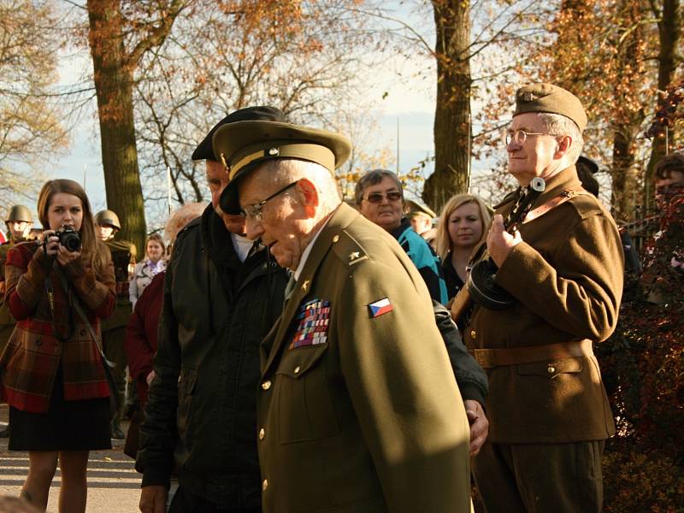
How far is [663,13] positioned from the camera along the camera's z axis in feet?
56.7

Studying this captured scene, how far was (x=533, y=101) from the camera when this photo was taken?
4148mm

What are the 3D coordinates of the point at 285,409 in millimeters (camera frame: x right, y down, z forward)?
(-143, 386, 2459)

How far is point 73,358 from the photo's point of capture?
535 centimetres

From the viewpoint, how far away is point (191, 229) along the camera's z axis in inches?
145

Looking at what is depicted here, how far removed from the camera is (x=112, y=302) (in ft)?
18.6

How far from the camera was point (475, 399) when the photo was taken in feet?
9.58

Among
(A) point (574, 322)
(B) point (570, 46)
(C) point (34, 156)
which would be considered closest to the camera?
(A) point (574, 322)

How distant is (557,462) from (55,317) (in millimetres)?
2913

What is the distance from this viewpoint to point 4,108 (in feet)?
94.0

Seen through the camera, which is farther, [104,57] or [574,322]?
[104,57]

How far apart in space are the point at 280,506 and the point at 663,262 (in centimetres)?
340

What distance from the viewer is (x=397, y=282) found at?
7.74ft

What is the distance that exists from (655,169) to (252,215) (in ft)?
13.5

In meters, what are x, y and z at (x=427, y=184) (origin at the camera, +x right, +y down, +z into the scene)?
(1.43, -1.21, 16.31)

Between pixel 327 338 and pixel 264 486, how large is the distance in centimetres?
46

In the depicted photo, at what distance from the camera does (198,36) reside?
62.6ft

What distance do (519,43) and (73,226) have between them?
513 inches

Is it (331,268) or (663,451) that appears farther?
(663,451)

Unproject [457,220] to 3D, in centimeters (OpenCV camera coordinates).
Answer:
(78, -25, 659)

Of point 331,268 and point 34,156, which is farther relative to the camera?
point 34,156

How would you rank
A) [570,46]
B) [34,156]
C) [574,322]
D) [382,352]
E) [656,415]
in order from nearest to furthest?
[382,352]
[574,322]
[656,415]
[570,46]
[34,156]

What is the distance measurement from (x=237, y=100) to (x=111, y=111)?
5.39 metres
